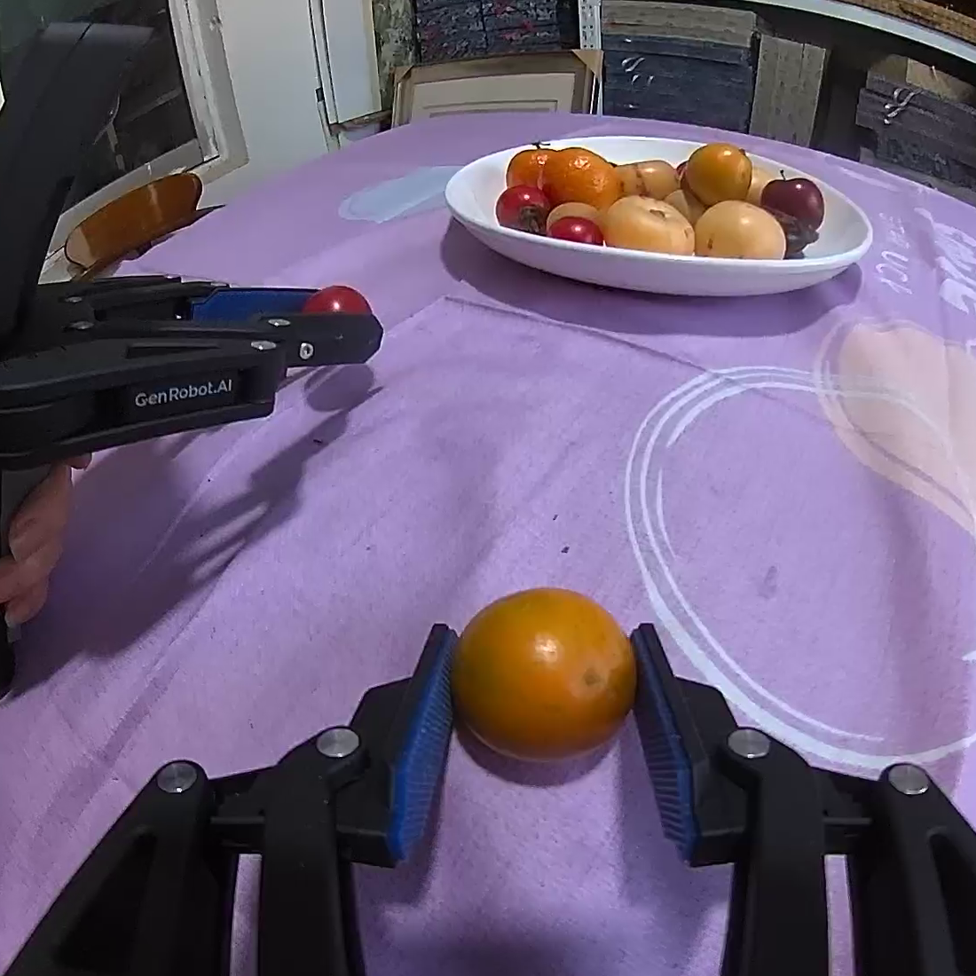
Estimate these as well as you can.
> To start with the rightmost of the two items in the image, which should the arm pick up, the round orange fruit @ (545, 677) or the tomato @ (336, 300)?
the round orange fruit
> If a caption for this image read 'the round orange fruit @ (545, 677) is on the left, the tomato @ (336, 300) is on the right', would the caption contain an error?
yes
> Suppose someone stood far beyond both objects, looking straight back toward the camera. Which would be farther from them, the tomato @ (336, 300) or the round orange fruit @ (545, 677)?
the round orange fruit
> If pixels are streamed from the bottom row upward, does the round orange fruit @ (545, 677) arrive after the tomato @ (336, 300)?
no
